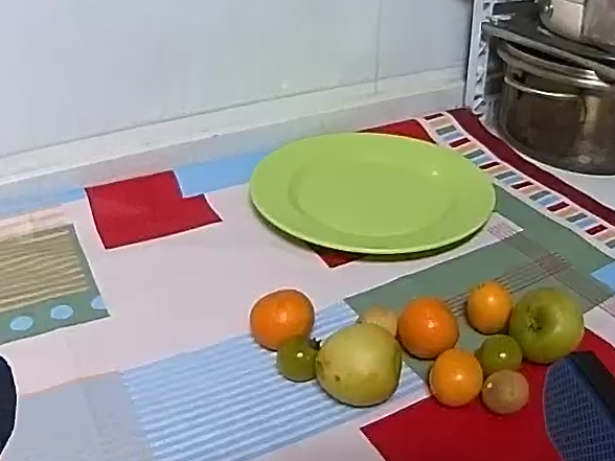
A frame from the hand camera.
Query: Tapping the green round fruit seen at <498, 355> on its left edge sends it which way, away from the centre or toward the centre of the image?
(a) toward the centre
(b) away from the centre
Result: (b) away from the centre
Query: Moving the larger fruit seen at <359, 365> only sideways to close the gap with the green round fruit seen at <498, 355>, does it go right or left?
(a) left
(b) right
Result: (b) right
